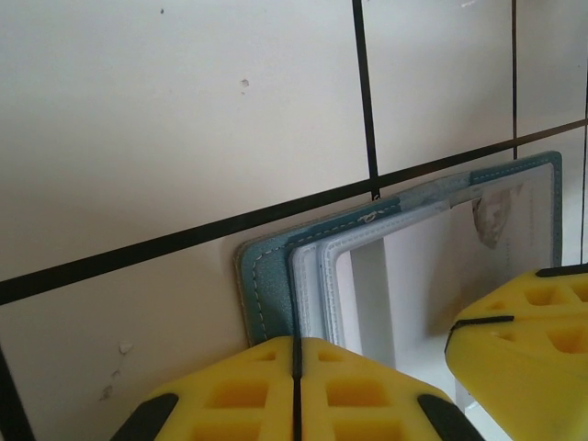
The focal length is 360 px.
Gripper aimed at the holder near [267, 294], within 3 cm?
yes
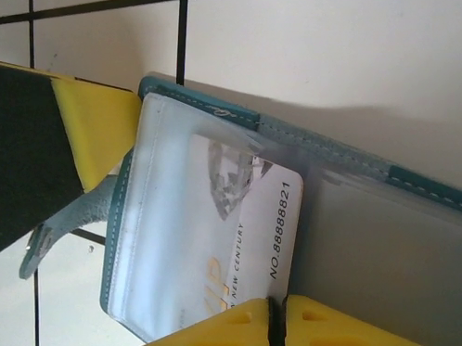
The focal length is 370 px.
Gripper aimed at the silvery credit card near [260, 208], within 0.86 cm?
no
